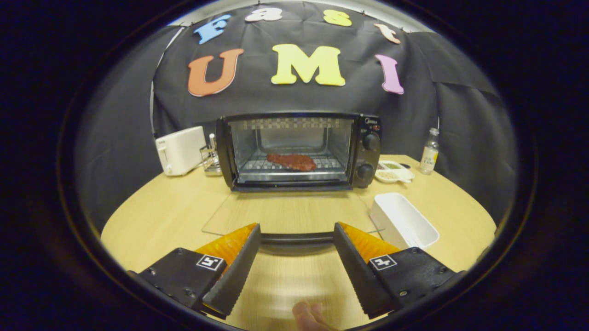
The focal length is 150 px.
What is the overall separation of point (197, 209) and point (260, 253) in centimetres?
19.7

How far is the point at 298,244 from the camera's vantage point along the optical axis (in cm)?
15.9

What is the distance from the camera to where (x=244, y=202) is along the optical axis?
1.009 ft

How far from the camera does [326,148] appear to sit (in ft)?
1.695

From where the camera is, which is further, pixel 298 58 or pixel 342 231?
pixel 298 58

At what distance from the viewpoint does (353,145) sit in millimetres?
293

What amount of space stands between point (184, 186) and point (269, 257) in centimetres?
36.8

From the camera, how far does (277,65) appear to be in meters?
0.534

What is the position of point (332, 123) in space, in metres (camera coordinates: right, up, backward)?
(0.074, 0.112, -0.307)

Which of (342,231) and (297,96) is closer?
(342,231)

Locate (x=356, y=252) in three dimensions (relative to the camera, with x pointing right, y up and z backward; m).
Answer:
(0.041, -0.069, -0.083)

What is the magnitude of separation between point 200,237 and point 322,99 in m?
0.722

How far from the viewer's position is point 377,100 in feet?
2.015

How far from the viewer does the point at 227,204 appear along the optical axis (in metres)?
0.295

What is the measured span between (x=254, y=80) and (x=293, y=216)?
0.668 m

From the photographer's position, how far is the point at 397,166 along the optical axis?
1.523ft

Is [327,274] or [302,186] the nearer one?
[327,274]

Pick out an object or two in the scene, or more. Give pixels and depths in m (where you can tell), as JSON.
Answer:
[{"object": "condiment dish", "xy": [394, 171], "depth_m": 0.416}, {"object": "wooden table", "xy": [161, 211]}, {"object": "lowered glass door", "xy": [285, 212]}, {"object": "toaster oven", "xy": [299, 151], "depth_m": 0.512}, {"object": "wire rack", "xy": [322, 162]}, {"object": "white toaster", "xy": [180, 150], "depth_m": 0.392}]
